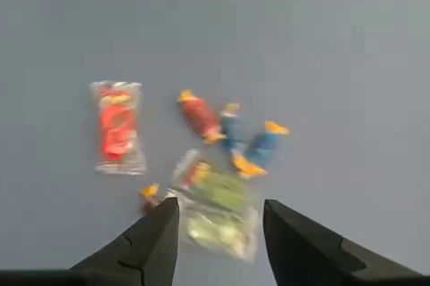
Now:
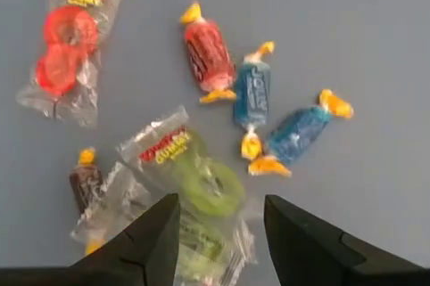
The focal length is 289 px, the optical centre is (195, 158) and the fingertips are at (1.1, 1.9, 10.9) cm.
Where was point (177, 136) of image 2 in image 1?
[198, 165]
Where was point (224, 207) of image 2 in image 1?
[237, 199]
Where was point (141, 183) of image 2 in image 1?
[187, 197]
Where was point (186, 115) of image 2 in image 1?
[198, 153]
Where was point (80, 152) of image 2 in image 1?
[149, 188]
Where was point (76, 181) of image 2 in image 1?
[149, 206]
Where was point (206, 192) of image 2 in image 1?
[225, 193]
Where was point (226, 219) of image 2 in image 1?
[239, 207]
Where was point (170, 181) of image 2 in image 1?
[205, 191]
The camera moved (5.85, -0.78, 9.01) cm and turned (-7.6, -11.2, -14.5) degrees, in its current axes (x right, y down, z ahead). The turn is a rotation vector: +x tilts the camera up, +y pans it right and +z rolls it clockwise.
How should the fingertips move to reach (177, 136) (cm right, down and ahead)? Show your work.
In image 1: (198, 165)
Lens distortion: small
Without the rotation = (198, 165) rotated by (7.6, 11.2, 14.5) degrees = (258, 134)
Parallax in x = 258 - 177 = 81 px
Pixels from centre = 258 - 195 = 63 px
Depth = (focal length · move right - pixels from centre · move ahead) / parallax = (289 · 5.85 - 63 · 9.01) / 81 = (1690.65 - 567.63) / 81 = 1123.02 / 81 = 13.9 cm
Right of the camera = (x - centre x) · depth / focal length = (177 - 195) · 13.9 / 289 = -0.9 cm
Down from the camera = (y - centre y) · depth / focal length = (136 - 158) · 13.9 / 289 = -1.1 cm
Offset = (right, down, depth) - fingertips = (-0.9, -1.1, 13.9) - (1.1, 1.9, 10.9) = (-2.0, -3.0, 3.0) cm
Between the fingers? no
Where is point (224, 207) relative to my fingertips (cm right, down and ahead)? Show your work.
In image 1: (237, 199)
Lens distortion: small
Without the rotation = (237, 199) rotated by (7.6, 11.2, 14.5) degrees = (288, 178)
Parallax in x = 288 - 224 = 64 px
Pixels from centre = 288 - 195 = 93 px
Depth = (focal length · move right - pixels from centre · move ahead) / parallax = (289 · 5.85 - 93 · 9.01) / 64 = (1690.65 - 837.93) / 64 = 852.72 / 64 = 13.3 cm
Right of the camera = (x - centre x) · depth / focal length = (224 - 195) · 13.3 / 289 = 1.3 cm
Down from the camera = (y - centre y) · depth / focal length = (207 - 158) · 13.3 / 289 = 2.3 cm
Offset = (right, down, depth) - fingertips = (1.3, 2.3, 13.3) - (1.1, 1.9, 10.9) = (0.2, 0.4, 2.4) cm
Between the fingers? no
